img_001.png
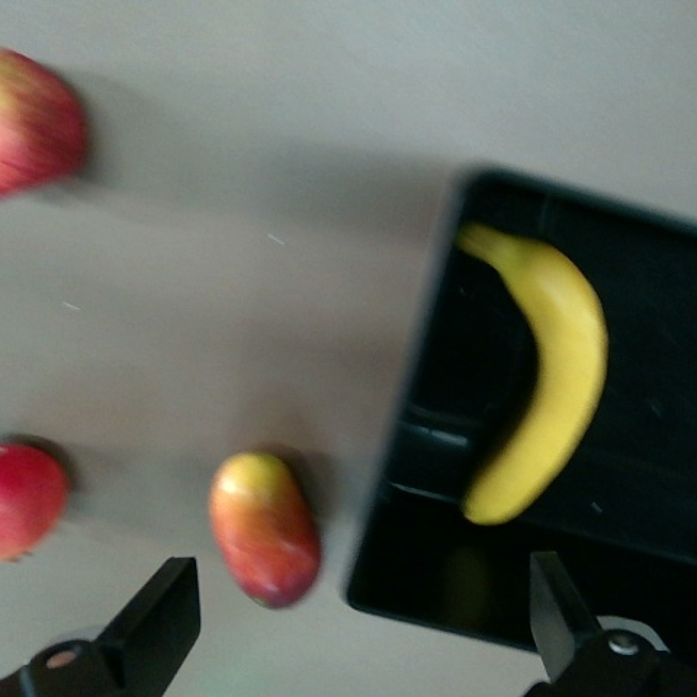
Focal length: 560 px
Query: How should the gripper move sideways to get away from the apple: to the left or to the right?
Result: Right.
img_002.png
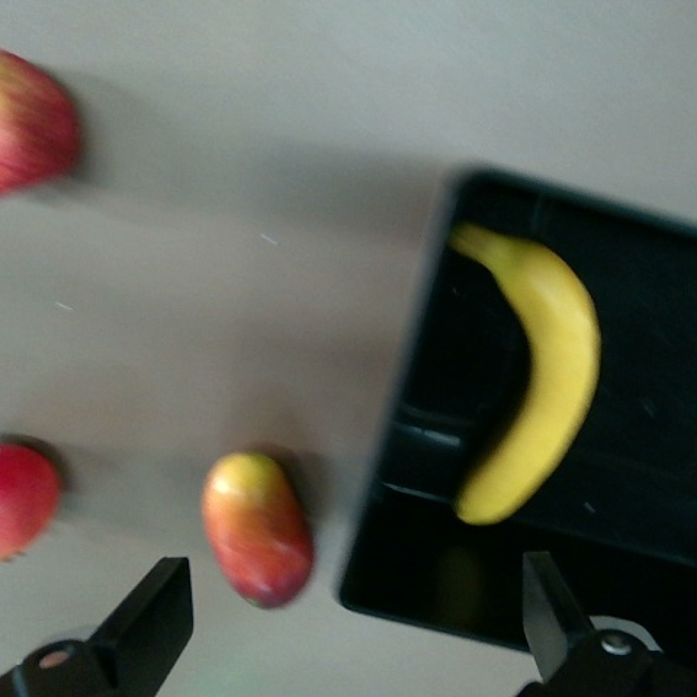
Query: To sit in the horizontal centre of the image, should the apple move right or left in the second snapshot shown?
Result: Right.
